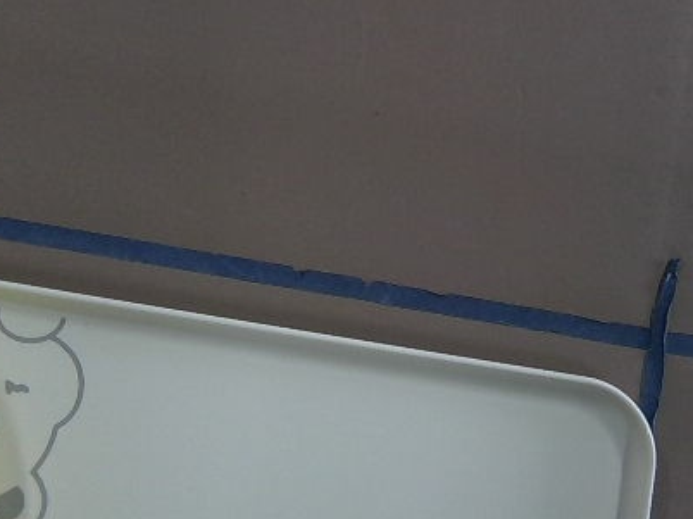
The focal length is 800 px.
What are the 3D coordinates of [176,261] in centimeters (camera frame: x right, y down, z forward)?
(-7.6, 0.1, 36.9)

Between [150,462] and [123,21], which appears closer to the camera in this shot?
[150,462]

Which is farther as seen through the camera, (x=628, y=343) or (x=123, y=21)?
(x=123, y=21)

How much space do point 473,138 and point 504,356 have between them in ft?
0.33

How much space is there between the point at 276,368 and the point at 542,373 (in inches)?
4.63

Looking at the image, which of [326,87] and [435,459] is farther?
[326,87]

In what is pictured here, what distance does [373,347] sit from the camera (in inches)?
13.89

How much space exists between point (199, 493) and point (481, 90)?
22.2cm

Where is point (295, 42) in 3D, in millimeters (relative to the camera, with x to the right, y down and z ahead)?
(-23, -101, 379)

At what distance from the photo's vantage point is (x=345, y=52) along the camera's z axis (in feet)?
1.24

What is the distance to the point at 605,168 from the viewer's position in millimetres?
365

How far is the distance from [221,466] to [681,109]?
267 millimetres

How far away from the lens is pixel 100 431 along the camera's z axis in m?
0.36

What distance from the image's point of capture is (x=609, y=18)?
1.226 feet

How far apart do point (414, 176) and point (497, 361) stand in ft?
0.30

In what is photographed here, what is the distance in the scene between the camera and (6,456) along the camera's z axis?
0.36 meters

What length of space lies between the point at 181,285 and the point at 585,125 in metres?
0.20

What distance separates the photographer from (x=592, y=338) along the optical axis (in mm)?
356

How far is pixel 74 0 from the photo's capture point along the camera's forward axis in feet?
1.26

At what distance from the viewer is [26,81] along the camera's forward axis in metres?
0.38

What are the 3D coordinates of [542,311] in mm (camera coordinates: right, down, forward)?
(89, 24, 358)
